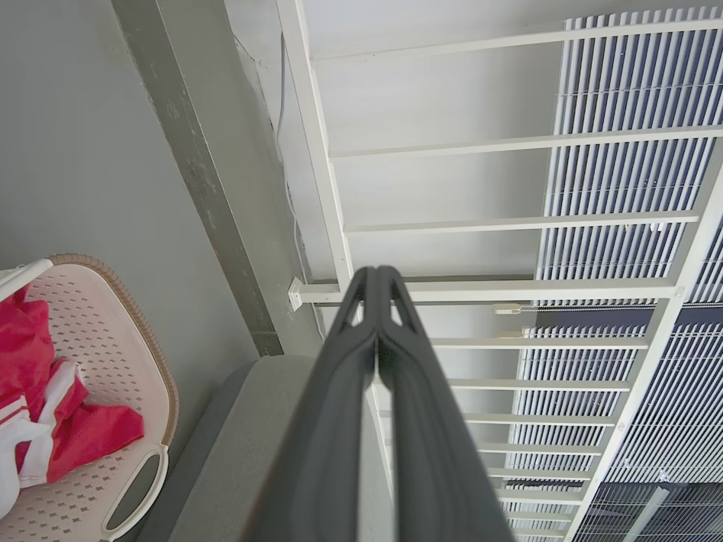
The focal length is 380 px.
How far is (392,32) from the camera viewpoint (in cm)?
82.0

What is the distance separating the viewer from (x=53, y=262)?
0.325 metres

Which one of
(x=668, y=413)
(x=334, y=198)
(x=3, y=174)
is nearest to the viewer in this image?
(x=3, y=174)

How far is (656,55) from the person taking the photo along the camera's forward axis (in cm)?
65.0

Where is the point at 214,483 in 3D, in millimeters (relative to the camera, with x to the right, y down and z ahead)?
(-225, 326, 571)

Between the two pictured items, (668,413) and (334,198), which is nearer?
(334,198)

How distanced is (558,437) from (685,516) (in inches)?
35.06

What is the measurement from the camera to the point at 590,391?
46.31 inches

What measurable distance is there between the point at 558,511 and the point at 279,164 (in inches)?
67.93

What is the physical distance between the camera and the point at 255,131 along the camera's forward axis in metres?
0.852

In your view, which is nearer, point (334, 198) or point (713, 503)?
point (334, 198)

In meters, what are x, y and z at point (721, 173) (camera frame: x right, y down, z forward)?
(0.716, -0.193, 0.701)

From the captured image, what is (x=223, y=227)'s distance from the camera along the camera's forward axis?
775 millimetres

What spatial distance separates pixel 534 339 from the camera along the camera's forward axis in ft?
3.561

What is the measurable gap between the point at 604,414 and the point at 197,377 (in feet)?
4.102

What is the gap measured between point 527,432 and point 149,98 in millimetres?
1481

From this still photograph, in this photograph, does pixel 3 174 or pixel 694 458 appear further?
pixel 694 458

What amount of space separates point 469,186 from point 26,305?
961 mm

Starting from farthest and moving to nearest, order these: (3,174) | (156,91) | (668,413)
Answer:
(668,413) > (156,91) > (3,174)

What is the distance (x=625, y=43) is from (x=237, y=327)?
3.279 ft

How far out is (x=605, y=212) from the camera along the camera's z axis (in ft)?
2.690

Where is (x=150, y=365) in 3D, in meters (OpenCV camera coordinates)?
(-0.268, 0.119, 0.469)

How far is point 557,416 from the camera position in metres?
1.257
